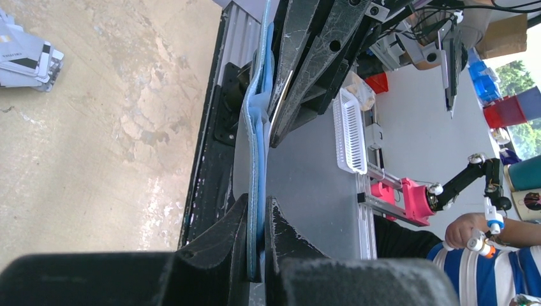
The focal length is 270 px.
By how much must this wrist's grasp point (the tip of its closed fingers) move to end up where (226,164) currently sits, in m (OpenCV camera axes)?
(-0.087, -0.006, 0.389)

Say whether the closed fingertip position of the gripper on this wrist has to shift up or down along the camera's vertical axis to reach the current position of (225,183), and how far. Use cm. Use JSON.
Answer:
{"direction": "down", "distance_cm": 2.9}

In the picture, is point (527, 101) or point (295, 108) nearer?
point (295, 108)

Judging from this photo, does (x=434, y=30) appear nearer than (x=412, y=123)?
Yes

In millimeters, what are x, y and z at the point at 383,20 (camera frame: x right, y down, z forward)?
(80, -99, 199)

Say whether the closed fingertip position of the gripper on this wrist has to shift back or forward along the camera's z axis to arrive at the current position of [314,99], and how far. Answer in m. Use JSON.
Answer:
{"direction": "forward", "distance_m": 0.077}

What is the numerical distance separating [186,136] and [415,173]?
246.0 cm

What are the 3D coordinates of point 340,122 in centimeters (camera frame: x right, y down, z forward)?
(20.6, -10.4, 85.4)

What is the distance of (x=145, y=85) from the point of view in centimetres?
47.9

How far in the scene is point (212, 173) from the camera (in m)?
0.514

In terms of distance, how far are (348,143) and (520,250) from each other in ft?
2.074

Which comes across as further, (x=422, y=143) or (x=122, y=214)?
(x=422, y=143)

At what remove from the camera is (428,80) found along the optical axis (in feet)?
8.933

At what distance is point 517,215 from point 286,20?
2.472m

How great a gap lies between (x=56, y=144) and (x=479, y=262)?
43.06 inches

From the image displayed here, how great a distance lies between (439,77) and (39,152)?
308.6 cm

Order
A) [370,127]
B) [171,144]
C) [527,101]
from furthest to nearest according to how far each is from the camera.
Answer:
[370,127], [527,101], [171,144]

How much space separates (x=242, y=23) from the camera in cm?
70.6

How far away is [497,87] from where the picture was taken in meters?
2.411

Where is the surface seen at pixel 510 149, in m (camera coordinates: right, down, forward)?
(1.972, -0.050, 2.263)

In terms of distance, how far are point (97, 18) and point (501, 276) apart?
3.864 feet

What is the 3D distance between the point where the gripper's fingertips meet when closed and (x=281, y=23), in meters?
0.132

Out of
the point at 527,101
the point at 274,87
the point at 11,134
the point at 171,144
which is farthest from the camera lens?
the point at 527,101

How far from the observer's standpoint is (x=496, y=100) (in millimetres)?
2348

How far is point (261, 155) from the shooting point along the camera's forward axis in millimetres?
114

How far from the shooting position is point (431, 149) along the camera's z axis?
2.459 metres

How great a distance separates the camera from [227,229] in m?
0.093
